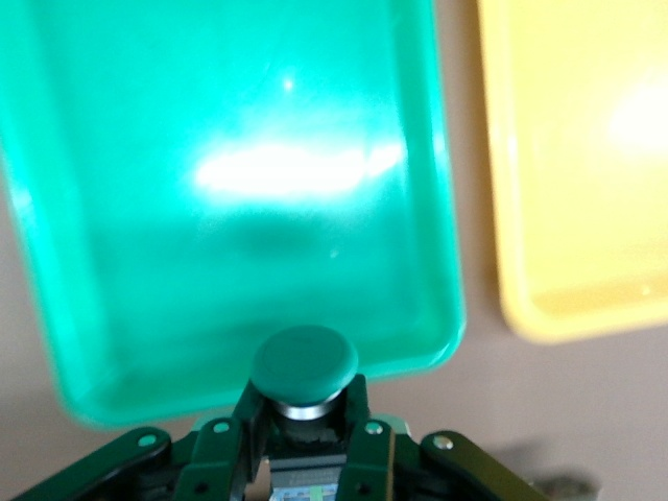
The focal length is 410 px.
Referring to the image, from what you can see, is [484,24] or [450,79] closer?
[484,24]

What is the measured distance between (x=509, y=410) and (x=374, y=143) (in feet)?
0.723

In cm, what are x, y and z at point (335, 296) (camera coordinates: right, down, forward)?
(-0.1, 3.0, 27.4)

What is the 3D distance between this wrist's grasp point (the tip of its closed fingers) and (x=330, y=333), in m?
0.033

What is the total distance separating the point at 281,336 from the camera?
151mm

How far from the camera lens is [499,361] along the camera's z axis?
0.294 m

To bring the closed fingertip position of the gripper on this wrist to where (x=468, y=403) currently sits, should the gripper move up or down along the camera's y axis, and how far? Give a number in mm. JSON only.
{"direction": "down", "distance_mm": 52}

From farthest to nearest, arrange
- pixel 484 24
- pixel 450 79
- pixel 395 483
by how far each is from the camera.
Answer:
pixel 450 79
pixel 484 24
pixel 395 483

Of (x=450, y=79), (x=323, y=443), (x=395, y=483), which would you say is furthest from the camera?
(x=450, y=79)

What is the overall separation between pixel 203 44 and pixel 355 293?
0.603 feet

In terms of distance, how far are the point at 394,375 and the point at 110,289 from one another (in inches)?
7.55

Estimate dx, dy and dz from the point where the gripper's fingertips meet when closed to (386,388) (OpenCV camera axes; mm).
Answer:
(46, 37, 123)

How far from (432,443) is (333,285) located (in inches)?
6.66

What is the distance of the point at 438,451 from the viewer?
4.13 inches

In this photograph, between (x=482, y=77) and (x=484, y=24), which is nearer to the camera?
(x=484, y=24)

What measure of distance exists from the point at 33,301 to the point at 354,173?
0.218 metres

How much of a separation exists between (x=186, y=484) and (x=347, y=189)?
0.204m

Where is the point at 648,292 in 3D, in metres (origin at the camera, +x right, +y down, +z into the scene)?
(0.229, 0.030, 0.294)

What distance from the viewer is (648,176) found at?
289mm

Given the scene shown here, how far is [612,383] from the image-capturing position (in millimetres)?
308

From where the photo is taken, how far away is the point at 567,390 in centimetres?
30.4

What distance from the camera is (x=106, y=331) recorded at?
26.0cm

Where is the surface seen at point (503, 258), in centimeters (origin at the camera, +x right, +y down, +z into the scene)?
(10.6, 0.4, 25.5)

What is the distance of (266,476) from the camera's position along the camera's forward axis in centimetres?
27.4

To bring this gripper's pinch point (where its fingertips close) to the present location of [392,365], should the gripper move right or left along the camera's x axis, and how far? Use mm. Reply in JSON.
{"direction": "right", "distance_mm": 48}

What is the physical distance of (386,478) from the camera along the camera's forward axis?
0.295 ft

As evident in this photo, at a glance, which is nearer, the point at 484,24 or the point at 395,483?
the point at 395,483
